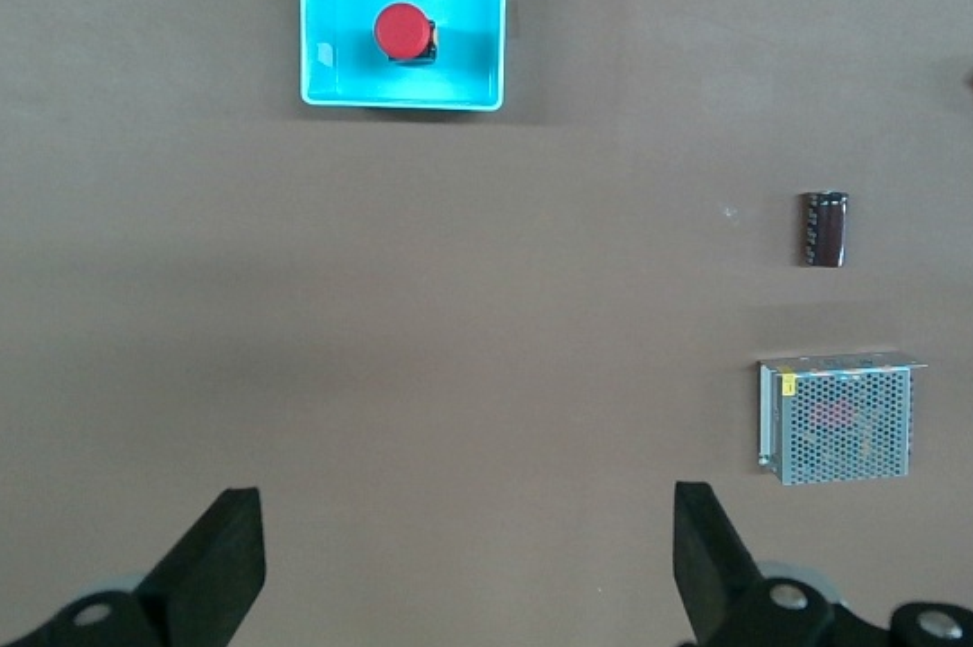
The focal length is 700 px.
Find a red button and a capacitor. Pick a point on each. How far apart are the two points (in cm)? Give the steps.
Red button: at (400, 24), depth ≈ 48.3 cm
Capacitor: at (824, 247), depth ≈ 57.1 cm
Offset in the image plane ≈ 36.9 cm
Depth offset = 57.1 - 48.3 = 8.8 cm
Total distance = √(offset in the image plane² + depth offset²) = √(36.9² + 8.8²) = 37.9 cm
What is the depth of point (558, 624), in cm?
63.6
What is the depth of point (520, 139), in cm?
57.4
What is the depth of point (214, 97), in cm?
56.1
